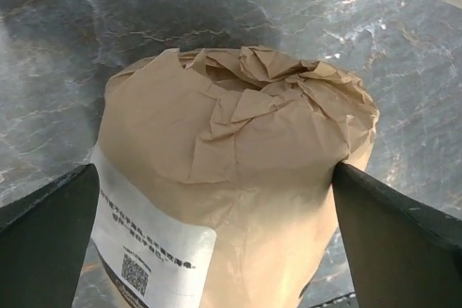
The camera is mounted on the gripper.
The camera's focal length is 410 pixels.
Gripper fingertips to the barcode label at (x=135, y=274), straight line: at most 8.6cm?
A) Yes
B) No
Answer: A
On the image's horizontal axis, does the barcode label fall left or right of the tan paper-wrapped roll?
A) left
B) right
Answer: A
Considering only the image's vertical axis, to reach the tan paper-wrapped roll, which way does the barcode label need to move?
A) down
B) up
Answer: B
